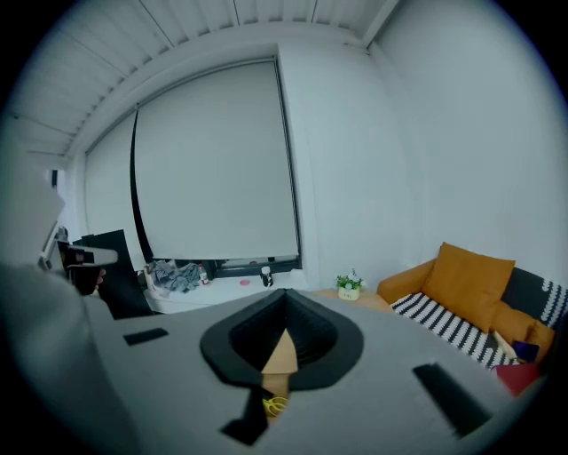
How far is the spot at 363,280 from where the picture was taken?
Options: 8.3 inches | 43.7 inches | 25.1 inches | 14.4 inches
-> 25.1 inches
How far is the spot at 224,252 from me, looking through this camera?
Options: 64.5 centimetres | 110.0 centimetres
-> 110.0 centimetres
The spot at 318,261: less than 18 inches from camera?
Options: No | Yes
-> No
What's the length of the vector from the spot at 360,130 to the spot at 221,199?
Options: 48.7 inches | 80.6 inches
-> 48.7 inches
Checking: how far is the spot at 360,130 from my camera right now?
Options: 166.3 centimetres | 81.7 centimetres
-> 81.7 centimetres
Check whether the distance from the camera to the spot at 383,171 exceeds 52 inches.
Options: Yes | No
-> No
